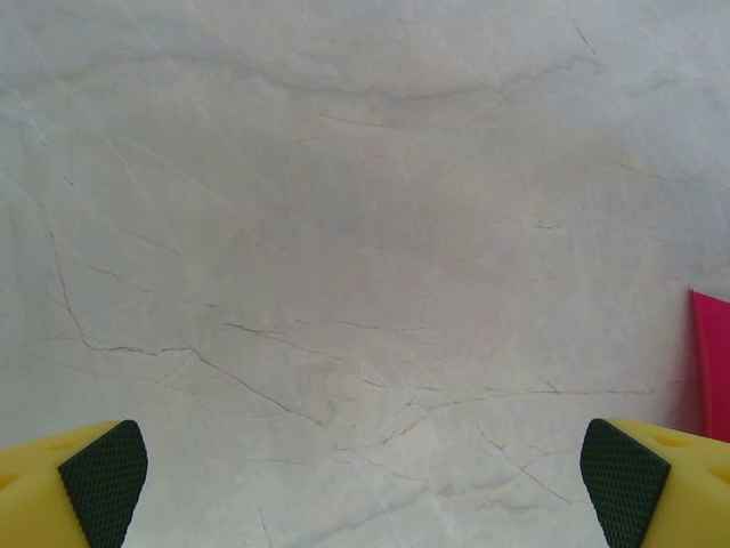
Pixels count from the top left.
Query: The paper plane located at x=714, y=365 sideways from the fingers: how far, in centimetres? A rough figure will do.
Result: 19 cm to the right, approximately.
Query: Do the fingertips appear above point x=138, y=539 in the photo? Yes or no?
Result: Yes.
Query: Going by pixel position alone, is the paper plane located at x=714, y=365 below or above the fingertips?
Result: In the shot, the paper plane located at x=714, y=365 is above the fingertips.
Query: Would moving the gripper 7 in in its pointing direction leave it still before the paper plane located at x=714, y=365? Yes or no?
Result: no
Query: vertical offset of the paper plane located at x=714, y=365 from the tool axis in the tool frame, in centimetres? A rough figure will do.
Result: Shift 7 cm down.
